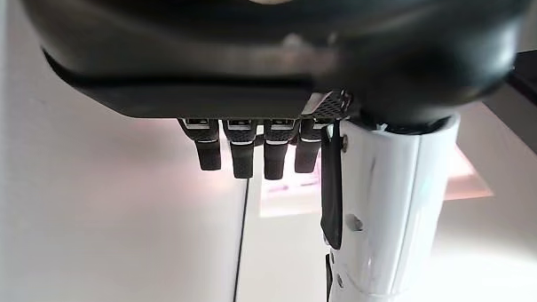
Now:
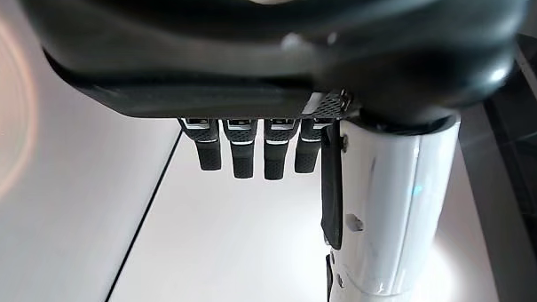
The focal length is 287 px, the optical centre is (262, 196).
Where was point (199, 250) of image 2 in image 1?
out of view
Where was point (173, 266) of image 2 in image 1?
out of view
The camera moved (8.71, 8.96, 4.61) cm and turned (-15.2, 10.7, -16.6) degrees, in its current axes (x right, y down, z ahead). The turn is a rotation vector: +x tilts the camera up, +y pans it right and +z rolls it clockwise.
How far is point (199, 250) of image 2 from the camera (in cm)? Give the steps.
Same point in image 1: out of view, so can't triangulate
Estimated depth: about 178.7 cm
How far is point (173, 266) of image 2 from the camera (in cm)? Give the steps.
Same point in image 1: out of view, so can't triangulate
Estimated depth: about 172.8 cm
